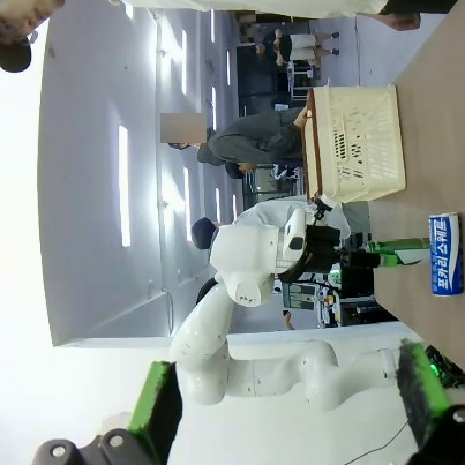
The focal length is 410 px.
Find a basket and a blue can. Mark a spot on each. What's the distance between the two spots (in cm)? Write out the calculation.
Basket: pixel (354, 162), depth: about 91.0 cm
Blue can: pixel (447, 248), depth: about 63.5 cm
Offset across the image: about 22.2 cm
Depth offset = 91.0 - 63.5 = 27.5 cm
Total distance = sqrt(offset across the image^2 + depth offset^2) = sqrt(22.2^2 + 27.5^2) = 35.3 cm
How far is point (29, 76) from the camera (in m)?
2.022
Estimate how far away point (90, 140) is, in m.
2.731
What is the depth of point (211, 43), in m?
5.942
